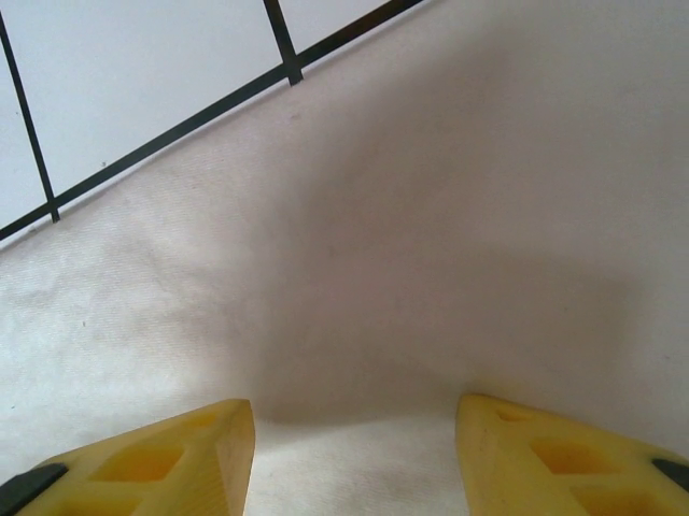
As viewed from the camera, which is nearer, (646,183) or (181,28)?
(646,183)

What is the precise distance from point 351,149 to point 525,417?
6.9 centimetres

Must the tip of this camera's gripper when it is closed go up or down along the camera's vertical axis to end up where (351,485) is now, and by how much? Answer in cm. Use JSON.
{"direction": "down", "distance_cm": 2.3}

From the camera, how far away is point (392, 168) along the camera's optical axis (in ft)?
0.326

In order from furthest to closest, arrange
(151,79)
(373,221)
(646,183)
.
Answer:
1. (151,79)
2. (373,221)
3. (646,183)

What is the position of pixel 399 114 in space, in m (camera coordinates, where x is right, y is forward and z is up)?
(0.013, 0.098, 0.034)

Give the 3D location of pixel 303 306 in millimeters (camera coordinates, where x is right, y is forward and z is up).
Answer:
(-11, 110, -12)

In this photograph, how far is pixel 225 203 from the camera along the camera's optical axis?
0.386ft

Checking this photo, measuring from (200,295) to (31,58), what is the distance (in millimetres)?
104

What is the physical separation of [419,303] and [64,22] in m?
0.144

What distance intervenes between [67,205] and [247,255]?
7.4 cm

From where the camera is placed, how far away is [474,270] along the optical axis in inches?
3.69

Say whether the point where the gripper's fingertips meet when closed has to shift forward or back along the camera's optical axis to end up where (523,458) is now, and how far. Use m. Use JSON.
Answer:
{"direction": "back", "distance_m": 0.030}

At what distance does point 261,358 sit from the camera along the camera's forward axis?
0.116m

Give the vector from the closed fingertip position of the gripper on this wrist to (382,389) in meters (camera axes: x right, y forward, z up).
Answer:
(0.007, 0.011, 0.003)

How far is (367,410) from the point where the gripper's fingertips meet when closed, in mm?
13

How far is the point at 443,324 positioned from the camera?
9.7 centimetres

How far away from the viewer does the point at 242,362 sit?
119 mm

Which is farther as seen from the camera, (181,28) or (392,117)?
(181,28)

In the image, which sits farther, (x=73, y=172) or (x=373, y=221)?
(x=73, y=172)

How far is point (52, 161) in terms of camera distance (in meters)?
0.143

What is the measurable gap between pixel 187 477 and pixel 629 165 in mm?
95

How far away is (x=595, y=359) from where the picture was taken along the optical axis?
0.086 metres

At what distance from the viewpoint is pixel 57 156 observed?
14.2cm

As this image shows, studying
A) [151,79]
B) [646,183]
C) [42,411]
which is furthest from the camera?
[42,411]

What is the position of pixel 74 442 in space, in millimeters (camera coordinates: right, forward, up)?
(-95, 149, -64)

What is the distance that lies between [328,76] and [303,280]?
51mm
